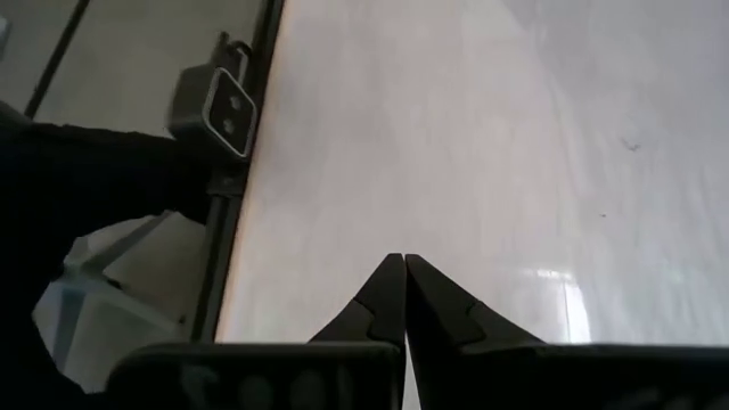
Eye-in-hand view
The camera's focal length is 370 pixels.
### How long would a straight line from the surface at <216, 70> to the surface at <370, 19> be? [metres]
about 0.129 m

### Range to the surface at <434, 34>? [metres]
about 0.263 m

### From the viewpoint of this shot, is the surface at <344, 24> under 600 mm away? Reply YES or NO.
YES

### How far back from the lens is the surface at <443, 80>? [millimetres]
about 246 mm

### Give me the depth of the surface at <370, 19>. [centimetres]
about 28.1 cm

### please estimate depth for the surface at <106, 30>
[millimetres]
about 1759 mm

